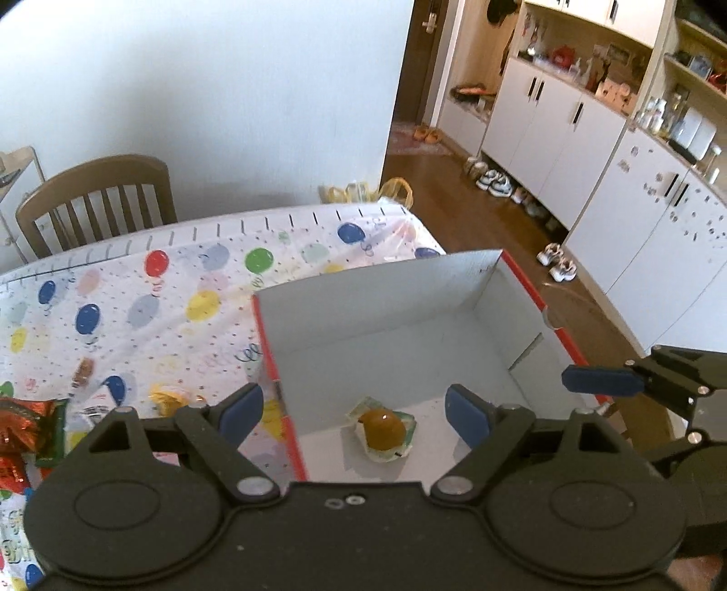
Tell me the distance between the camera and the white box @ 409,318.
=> That's 38.9 cm.
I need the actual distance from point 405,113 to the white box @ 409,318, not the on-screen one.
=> About 276.7 cm, straight-line.
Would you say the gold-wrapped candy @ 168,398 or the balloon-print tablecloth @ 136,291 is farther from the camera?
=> The balloon-print tablecloth is deeper.
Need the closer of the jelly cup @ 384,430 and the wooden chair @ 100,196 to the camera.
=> The jelly cup.
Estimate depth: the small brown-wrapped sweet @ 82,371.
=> I'd estimate 28.9 cm.
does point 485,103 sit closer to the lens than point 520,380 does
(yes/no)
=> No.
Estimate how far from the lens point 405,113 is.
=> 254.7 cm from the camera.
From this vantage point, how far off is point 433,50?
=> Estimated at 211.1 cm.
